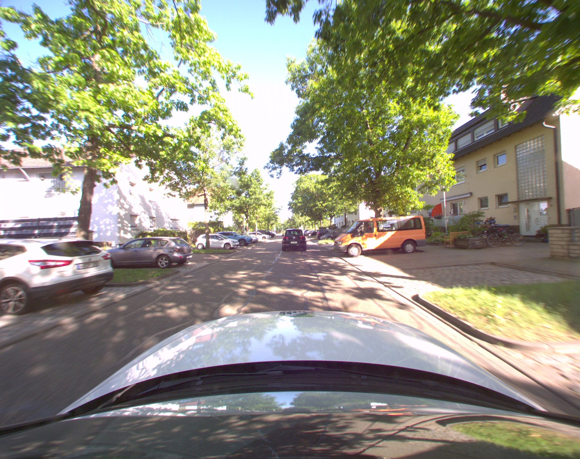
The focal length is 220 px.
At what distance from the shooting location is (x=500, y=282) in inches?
207

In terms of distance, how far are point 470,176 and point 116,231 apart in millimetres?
27940

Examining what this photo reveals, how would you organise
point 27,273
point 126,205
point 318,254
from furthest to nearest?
point 126,205, point 318,254, point 27,273

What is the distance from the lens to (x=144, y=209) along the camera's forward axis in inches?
782

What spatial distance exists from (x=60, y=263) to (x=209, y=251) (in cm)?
1159

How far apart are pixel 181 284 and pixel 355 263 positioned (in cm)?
681

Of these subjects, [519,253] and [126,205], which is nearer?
[519,253]

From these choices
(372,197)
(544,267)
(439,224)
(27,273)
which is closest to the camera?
(27,273)

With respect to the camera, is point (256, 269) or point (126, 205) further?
point (126, 205)

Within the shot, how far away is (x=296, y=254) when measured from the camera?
1362 cm

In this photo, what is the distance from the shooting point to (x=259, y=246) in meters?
23.5

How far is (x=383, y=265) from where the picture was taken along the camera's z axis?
8.50m

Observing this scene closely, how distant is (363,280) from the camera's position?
6404mm

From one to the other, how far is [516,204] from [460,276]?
12091 millimetres

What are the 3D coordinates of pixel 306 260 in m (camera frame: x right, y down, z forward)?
(0.64, 1.60, 11.05)

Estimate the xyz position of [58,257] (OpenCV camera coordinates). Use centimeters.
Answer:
(-533, 65, 490)

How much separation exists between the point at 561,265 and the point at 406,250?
5.56m

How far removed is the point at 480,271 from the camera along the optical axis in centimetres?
661

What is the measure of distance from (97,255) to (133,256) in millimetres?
4924

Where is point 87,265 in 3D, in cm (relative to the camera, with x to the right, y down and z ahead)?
(-511, 91, 537)

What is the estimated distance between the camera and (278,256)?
1325 cm

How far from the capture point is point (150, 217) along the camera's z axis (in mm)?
21065

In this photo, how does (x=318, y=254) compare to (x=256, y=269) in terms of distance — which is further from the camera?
(x=318, y=254)
